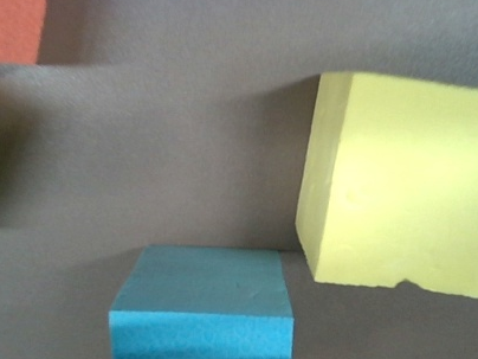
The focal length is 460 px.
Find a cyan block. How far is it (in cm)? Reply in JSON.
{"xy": [202, 315], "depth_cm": 14.4}
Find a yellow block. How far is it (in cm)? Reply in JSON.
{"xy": [422, 172], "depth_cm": 13.1}
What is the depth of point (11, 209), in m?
0.202
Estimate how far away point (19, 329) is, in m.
0.219
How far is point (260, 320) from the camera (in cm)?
14.4
